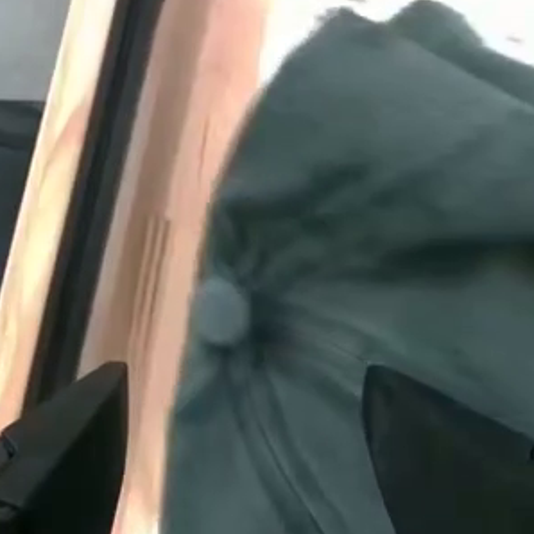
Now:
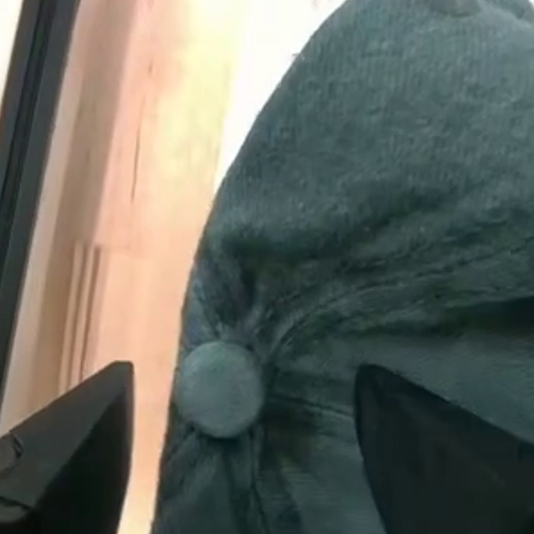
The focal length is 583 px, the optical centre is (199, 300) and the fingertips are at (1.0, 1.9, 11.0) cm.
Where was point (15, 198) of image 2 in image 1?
[100, 180]
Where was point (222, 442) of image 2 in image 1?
[221, 350]
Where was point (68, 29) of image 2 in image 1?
[151, 33]
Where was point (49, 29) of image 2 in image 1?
[134, 34]
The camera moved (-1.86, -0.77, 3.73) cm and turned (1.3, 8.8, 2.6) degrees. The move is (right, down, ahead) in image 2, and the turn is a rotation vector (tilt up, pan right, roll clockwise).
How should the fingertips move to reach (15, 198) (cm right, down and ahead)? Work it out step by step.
In image 1: (100, 180)
Lens distortion: small
Corrected for the turn = (100, 180) rotated by (-1.3, -8.8, -2.6) degrees = (0, 196)
Parallax in x = 0 - 15 = -15 px
Pixels from centre = 0 - 199 = -199 px
Depth = (focal length * move right - pixels from centre * move ahead) / parallax = (583 * (-1.86) - (-199) * 3.73) / (-15) = (-1084.38 - (-742.27)) / (-15) = -342.11 / (-15) = 22.8 cm
Right of the camera = (x - centre x) * depth / focal length = (15 - 199) * 22.8 / 583 = -7.2 cm
Down from the camera = (y - centre y) * depth / focal length = (198 - 300) * 22.8 / 583 = -4.0 cm
Offset = (right, down, depth) - fingertips = (-7.2, -4.0, 22.8) - (1.0, 1.9, 11.0) = (-8.2, -5.9, 11.8) cm
Between the fingers? no
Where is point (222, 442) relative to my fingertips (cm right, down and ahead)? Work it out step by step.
In image 1: (221, 350)
Lens distortion: small
Corrected for the turn = (221, 350) rotated by (-1.3, -8.8, -2.6) degrees = (134, 365)
Parallax in x = 134 - 222 = -88 px
Pixels from centre = 134 - 199 = -65 px
Depth = (focal length * move right - pixels from centre * move ahead) / parallax = (583 * (-1.86) - (-65) * 3.73) / (-88) = (-1084.38 - (-242.45)) / (-88) = -841.93 / (-88) = 9.6 cm
Right of the camera = (x - centre x) * depth / focal length = (222 - 199) * 9.6 / 583 = 0.4 cm
Down from the camera = (y - centre y) * depth / focal length = (442 - 300) * 9.6 / 583 = 2.3 cm
Offset = (right, down, depth) - fingertips = (0.4, 2.3, 9.6) - (1.0, 1.9, 11.0) = (-0.6, 0.4, -1.4) cm
Between the fingers? yes
